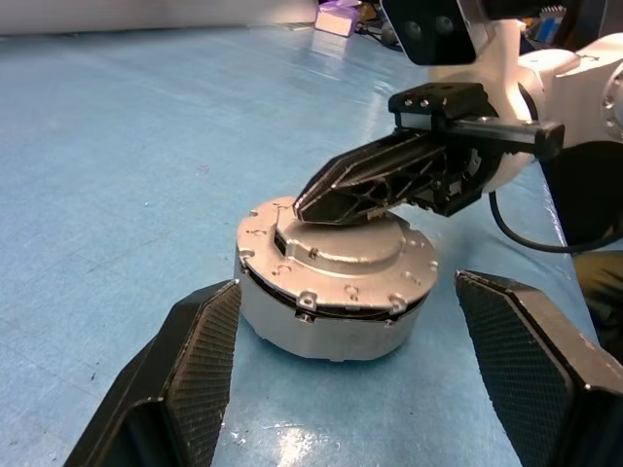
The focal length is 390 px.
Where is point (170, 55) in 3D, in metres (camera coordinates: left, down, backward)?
(0.186, -0.238, -0.497)

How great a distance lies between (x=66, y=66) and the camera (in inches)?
15.54

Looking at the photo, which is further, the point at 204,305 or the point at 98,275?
the point at 98,275

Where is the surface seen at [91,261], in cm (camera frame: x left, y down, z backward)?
(10.7, 1.2, -18.3)

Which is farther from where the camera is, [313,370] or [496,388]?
[313,370]

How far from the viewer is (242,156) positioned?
0.307m

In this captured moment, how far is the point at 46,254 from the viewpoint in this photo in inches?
7.09

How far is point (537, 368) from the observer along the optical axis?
0.069 meters

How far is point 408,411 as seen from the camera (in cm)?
15.2

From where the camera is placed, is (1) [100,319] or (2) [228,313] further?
(1) [100,319]

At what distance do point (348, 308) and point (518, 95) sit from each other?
129 mm

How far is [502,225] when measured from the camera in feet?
0.935

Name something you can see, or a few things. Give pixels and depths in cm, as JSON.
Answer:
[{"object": "lid", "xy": [362, 251], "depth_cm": 15.3}, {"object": "motor housing", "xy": [336, 322], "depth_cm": 14.2}]

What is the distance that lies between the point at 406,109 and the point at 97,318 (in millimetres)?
160

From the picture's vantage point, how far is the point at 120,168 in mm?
257

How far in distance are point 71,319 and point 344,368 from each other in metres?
0.114

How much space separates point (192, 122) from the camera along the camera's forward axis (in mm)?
343

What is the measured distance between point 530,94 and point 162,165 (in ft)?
0.767
